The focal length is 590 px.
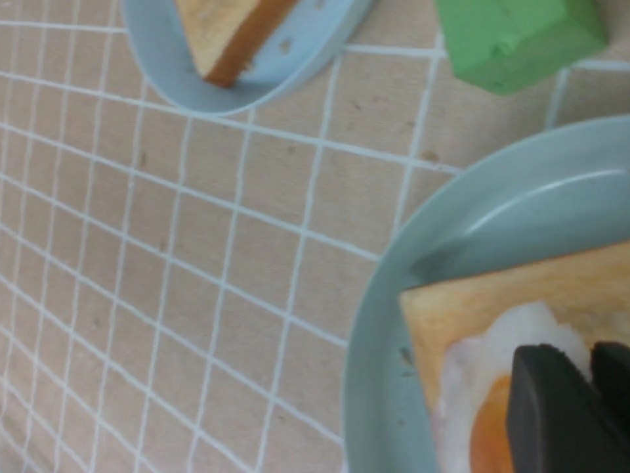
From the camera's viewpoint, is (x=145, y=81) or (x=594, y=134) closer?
(x=594, y=134)

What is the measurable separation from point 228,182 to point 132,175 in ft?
0.301

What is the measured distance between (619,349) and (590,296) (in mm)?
65

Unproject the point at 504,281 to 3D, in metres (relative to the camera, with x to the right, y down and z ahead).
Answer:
(0.058, 0.014, 0.179)

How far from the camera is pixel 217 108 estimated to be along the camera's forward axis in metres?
0.284

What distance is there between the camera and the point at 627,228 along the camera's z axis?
17.2 cm

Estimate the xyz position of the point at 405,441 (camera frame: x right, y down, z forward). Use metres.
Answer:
(0.034, 0.077, 0.222)

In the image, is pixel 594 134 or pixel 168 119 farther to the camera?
pixel 168 119

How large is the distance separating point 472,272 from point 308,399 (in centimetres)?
10.3

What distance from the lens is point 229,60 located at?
279mm

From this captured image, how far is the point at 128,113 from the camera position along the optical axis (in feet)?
1.213

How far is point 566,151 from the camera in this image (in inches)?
6.87

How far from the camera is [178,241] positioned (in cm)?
33.2

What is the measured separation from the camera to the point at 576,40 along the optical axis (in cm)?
16.9

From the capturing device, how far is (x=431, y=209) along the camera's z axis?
0.653ft

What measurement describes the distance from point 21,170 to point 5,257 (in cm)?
7.6

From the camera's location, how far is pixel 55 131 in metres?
0.438

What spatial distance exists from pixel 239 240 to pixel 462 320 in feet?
0.457

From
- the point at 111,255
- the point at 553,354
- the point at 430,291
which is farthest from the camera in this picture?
the point at 111,255

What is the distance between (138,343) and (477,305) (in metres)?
0.238

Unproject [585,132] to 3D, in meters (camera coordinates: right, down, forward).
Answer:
(0.076, -0.029, 0.167)

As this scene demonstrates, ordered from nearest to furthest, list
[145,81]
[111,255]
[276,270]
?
[276,270] → [145,81] → [111,255]
